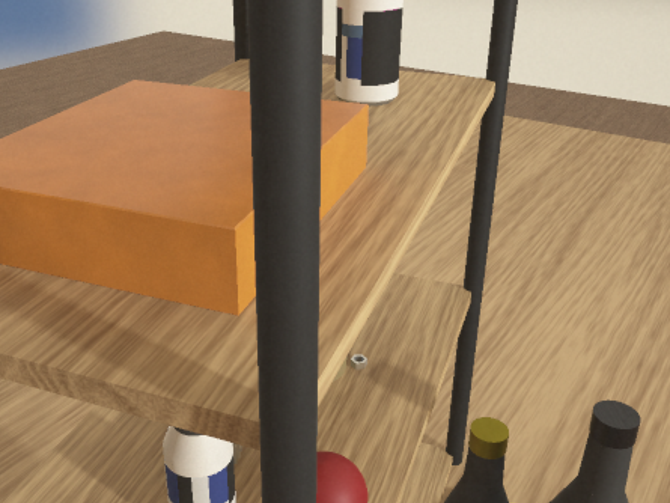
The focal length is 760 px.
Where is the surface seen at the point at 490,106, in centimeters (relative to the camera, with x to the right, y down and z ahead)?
(14.3, -13.5, 70.9)

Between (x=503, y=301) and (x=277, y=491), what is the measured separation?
101.5 centimetres

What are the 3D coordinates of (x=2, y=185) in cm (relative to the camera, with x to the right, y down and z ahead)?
(-15.8, -3.1, 34.9)

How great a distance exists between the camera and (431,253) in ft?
4.546

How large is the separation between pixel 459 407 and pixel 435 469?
79 millimetres

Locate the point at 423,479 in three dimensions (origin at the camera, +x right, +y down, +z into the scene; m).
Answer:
(0.099, 0.256, 0.867)

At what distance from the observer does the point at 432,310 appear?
30.10 inches

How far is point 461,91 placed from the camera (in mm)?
668

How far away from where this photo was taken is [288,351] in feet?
0.793

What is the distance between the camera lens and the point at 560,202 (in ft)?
5.263

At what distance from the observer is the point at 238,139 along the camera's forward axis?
1.359 feet

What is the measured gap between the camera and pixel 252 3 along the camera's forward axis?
196mm

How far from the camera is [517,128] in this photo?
6.686 feet

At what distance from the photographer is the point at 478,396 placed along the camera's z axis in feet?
3.357
